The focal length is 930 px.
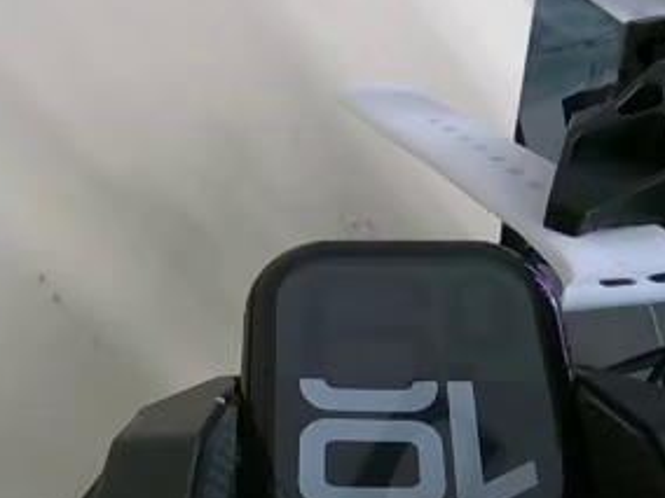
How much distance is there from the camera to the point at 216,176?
0.234 meters

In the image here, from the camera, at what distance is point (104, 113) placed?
0.695ft

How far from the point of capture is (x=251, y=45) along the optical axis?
27.1 centimetres

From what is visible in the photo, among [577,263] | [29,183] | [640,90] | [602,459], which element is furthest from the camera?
[29,183]

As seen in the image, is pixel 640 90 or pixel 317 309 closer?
pixel 317 309

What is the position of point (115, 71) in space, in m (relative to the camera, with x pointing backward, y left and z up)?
(-0.220, 0.051, 0.041)

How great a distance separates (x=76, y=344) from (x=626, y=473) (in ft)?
0.403

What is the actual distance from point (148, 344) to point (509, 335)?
0.362 ft

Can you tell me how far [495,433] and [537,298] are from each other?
1.8cm

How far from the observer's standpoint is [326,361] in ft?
0.307

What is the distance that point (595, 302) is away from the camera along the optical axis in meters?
0.109

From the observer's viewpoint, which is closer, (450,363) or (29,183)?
(450,363)

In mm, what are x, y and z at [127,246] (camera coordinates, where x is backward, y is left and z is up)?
(-199, 44, 0)

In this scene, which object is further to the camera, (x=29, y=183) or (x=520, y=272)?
(x=29, y=183)

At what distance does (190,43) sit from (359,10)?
0.101 meters

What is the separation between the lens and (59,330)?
17.5cm

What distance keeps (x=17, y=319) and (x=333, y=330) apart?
0.308 ft

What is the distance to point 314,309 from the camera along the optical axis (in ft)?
0.320

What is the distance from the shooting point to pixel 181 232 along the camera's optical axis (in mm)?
214

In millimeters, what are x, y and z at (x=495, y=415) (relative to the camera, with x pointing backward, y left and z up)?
(-89, -16, -16)

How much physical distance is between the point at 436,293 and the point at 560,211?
0.030m

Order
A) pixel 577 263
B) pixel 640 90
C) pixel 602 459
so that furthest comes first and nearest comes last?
pixel 640 90
pixel 577 263
pixel 602 459

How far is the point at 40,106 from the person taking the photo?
19.7cm
